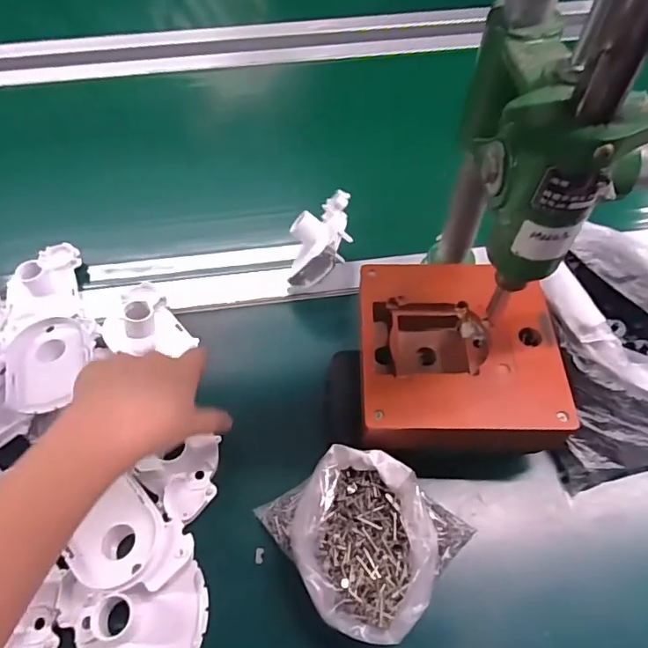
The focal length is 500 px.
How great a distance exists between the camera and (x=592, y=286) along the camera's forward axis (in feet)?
1.571

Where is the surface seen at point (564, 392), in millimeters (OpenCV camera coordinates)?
(176, 50, 364)

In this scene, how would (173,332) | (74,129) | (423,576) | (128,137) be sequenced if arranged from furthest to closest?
(128,137)
(74,129)
(173,332)
(423,576)

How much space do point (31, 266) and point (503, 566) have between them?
0.494 meters

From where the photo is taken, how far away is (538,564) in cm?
36.9

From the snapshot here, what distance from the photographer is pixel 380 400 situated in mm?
365

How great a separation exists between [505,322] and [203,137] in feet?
5.566

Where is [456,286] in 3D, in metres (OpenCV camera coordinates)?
(0.110, -0.031, 0.417)

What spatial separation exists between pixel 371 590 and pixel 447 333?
20.7 centimetres

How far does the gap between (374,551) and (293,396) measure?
15.6 cm

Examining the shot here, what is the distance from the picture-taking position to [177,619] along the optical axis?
342mm

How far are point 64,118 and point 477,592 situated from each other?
1.658 meters

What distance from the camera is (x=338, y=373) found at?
45.0 centimetres

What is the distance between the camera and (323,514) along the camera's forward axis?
0.354 metres

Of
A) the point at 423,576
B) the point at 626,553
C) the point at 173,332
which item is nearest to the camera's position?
the point at 423,576

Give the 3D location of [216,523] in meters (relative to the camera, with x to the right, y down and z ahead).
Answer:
(-0.081, 0.151, 0.377)

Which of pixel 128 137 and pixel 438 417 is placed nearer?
pixel 438 417

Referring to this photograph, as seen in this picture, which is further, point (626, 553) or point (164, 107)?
point (164, 107)

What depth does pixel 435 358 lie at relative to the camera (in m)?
0.422

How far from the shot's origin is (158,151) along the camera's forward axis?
1787mm

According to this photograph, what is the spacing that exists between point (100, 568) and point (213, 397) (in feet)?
0.501

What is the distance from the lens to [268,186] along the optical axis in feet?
6.676
